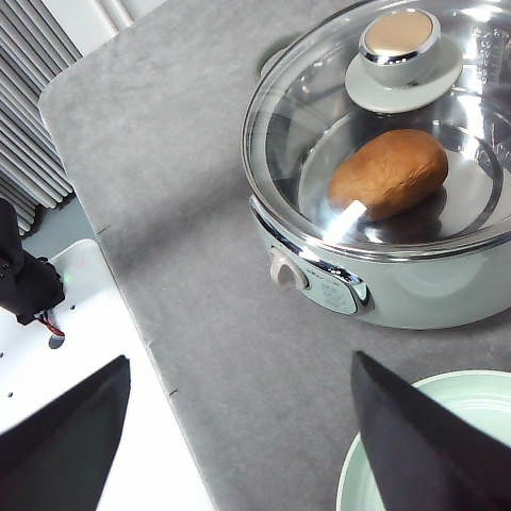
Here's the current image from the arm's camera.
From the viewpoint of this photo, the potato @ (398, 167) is 35.1 centimeters away.
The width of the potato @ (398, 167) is 5.9 centimeters.
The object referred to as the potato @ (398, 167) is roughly 8.3 centimeters long.
